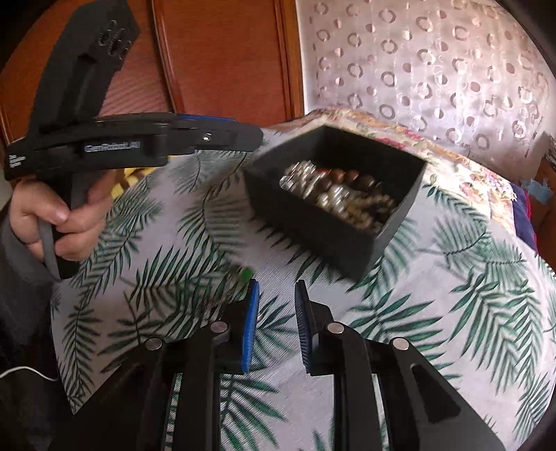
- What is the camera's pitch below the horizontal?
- 45°
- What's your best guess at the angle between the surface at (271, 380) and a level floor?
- 0°
